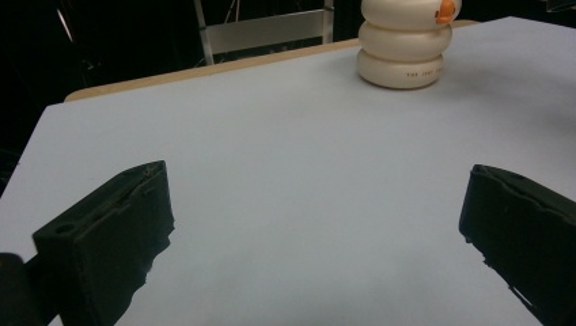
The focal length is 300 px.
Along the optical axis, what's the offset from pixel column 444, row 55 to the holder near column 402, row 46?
around -4.7 in
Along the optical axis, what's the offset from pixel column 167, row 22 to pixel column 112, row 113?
around -46.8 in
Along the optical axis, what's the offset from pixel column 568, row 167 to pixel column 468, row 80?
around 5.2 in
